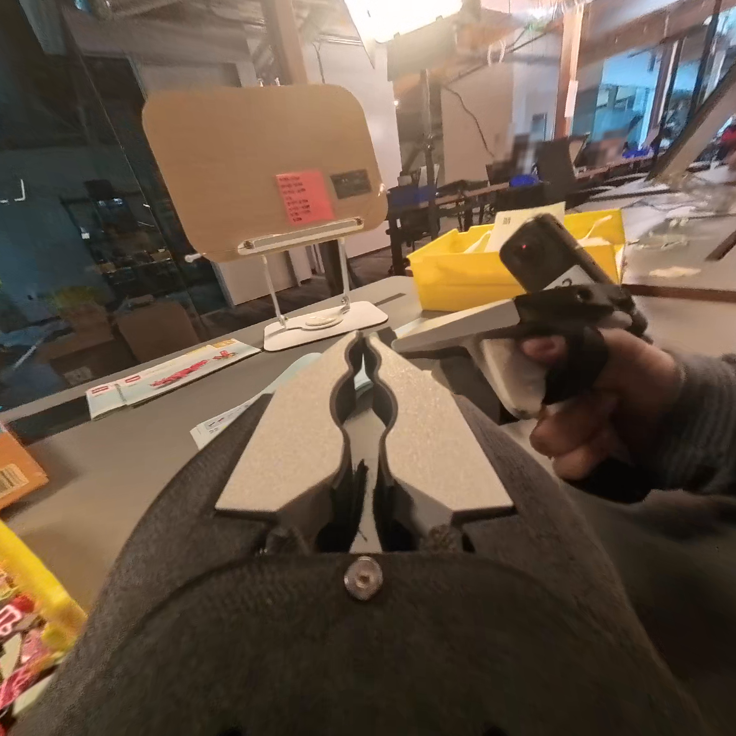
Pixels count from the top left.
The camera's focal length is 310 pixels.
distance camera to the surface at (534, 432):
17.6 centimeters
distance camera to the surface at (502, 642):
4.4 centimeters
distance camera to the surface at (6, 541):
11.5 centimeters
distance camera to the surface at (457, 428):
8.4 centimeters
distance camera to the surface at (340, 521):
21.1 centimeters
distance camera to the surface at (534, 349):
15.3 centimeters
